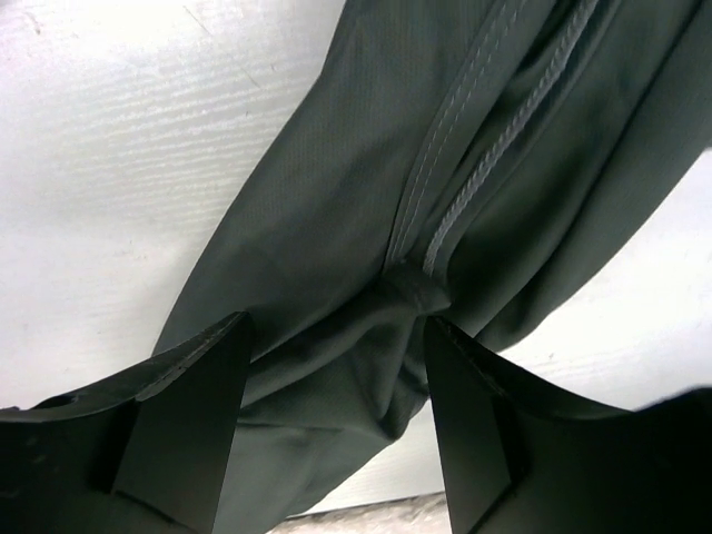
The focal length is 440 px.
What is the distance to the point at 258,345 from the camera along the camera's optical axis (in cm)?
16.1

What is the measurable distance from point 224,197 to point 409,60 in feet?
0.261

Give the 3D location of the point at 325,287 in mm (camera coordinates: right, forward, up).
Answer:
(-10, 160, -5)

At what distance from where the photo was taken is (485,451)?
0.275ft

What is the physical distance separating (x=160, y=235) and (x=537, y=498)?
0.490 ft

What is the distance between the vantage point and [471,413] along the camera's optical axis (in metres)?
0.093

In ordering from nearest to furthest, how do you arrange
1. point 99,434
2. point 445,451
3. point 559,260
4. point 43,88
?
point 99,434 < point 445,451 < point 43,88 < point 559,260

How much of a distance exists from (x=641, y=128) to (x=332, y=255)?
0.117m

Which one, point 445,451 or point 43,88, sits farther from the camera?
point 43,88

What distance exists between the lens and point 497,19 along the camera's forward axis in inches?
5.14

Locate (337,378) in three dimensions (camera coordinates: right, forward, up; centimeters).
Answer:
(-0.5, 16.8, -4.1)

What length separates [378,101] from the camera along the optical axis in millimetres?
138

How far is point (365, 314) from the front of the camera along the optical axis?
0.534ft

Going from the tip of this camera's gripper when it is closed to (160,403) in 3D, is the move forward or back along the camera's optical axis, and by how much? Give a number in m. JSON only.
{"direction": "back", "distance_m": 0.070}

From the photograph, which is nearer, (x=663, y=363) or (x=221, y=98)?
(x=221, y=98)

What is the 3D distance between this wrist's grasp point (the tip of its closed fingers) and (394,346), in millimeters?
32

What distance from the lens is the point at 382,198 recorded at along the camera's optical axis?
152mm

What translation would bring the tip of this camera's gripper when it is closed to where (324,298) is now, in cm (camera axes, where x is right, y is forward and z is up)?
(-0.5, 1.2, 0.8)

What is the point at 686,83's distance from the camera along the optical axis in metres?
0.144

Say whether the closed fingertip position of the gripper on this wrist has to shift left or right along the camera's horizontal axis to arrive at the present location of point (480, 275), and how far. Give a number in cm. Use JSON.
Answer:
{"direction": "right", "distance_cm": 5.5}

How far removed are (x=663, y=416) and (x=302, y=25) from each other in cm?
14.2

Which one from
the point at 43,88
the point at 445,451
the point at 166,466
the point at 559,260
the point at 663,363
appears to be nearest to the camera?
the point at 166,466

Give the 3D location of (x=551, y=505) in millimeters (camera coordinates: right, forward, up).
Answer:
(29, 63, -34)

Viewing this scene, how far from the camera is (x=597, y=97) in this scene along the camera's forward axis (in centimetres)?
14.6

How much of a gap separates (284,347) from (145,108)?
9.6cm

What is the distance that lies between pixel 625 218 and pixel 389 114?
0.319 feet

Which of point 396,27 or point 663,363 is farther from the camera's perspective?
point 663,363
